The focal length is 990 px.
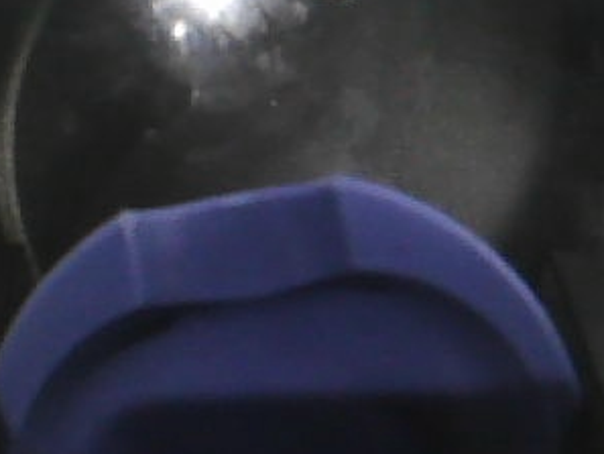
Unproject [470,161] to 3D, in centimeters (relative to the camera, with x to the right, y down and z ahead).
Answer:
(4.0, -1.5, 23.4)

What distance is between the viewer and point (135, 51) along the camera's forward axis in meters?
0.213

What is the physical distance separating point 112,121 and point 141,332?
0.142 m

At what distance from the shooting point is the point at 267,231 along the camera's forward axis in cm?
8.7

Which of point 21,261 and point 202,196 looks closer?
point 21,261

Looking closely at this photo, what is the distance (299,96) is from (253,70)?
14 mm

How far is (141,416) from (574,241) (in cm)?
13.8

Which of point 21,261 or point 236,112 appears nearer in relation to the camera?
point 21,261

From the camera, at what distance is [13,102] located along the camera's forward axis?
222 mm

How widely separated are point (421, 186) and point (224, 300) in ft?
0.505

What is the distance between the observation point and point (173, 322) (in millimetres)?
90

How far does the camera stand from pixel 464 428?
92 millimetres

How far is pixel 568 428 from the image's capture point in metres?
0.092

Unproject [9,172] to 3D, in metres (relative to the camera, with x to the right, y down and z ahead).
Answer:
(-0.068, -0.013, 0.232)

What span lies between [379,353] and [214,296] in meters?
0.016

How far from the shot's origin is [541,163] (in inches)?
8.81

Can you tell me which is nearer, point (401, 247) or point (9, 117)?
point (401, 247)

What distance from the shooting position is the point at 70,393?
0.091 meters

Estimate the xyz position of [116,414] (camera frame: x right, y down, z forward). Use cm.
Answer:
(-1.7, 1.6, 9.2)

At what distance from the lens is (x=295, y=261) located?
87 mm
